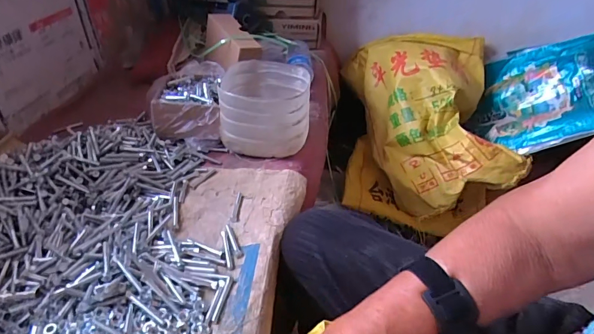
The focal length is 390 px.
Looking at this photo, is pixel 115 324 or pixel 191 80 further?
pixel 191 80

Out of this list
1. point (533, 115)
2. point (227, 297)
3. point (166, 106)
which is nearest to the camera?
point (227, 297)

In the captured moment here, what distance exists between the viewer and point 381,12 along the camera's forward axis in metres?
1.15

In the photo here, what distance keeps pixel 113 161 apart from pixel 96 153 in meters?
0.03

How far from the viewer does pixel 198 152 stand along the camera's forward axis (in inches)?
25.82

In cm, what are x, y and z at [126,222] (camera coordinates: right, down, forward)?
(-23.5, 7.6, 51.1)

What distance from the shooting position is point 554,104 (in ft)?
3.17

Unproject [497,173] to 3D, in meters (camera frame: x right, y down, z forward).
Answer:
(0.429, 0.012, 0.875)

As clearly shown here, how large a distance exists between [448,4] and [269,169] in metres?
0.87

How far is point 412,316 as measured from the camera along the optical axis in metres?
0.33

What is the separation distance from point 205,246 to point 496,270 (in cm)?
32.5

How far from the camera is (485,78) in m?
1.07

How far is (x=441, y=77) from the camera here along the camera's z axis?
0.94 m

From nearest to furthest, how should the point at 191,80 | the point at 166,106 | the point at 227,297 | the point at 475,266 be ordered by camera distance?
the point at 475,266
the point at 227,297
the point at 166,106
the point at 191,80

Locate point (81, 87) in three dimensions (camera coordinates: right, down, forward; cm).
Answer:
(-48.9, -17.9, 82.6)

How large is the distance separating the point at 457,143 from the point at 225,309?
27.05 inches

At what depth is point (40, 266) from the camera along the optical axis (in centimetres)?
44.6

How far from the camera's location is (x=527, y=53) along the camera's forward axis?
3.452 feet

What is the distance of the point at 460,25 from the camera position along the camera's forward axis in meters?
1.22

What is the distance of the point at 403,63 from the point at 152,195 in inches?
27.91

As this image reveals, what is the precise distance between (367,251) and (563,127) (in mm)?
681

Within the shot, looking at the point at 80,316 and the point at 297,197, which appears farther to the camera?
the point at 297,197

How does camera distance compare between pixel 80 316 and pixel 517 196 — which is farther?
pixel 80 316
